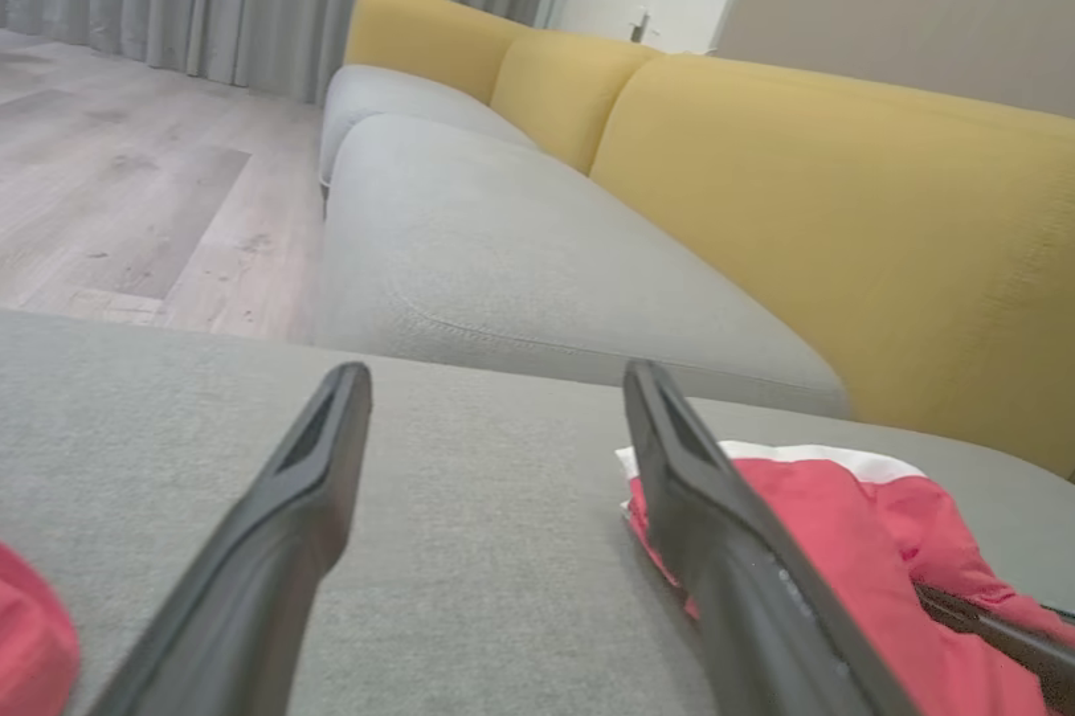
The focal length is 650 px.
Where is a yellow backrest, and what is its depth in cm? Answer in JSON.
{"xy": [965, 237], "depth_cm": 68.9}
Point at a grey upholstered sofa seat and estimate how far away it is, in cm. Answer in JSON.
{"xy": [495, 270], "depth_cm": 65.2}
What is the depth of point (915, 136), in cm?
78.4
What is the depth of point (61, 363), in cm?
29.8
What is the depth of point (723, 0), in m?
1.745
